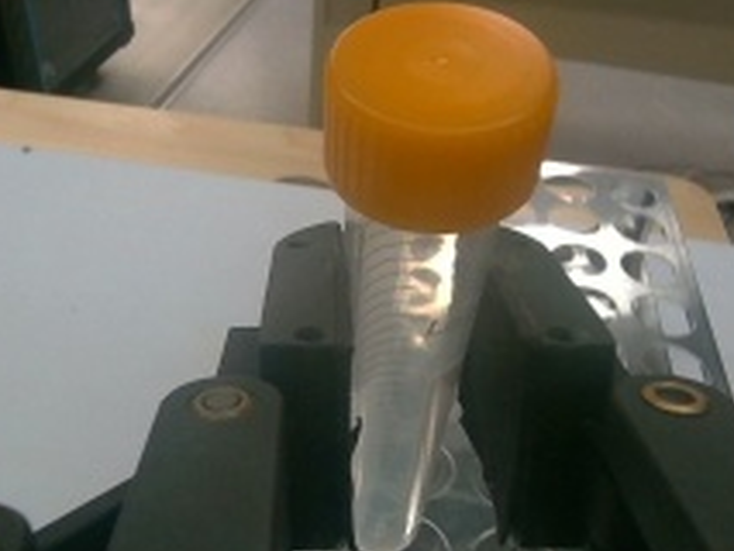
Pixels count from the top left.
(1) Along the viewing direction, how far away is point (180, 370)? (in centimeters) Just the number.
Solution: 29.6
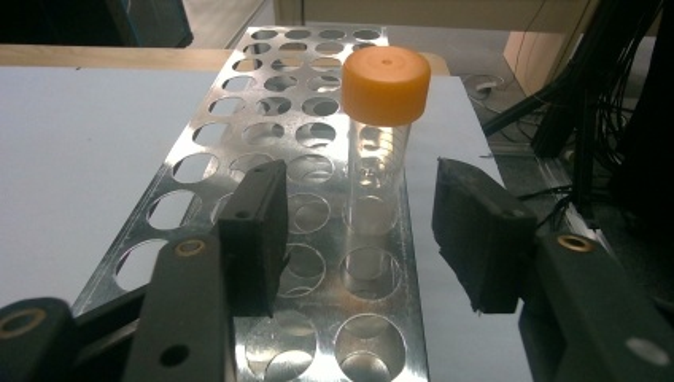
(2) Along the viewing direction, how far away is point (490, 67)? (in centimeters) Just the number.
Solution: 184.4
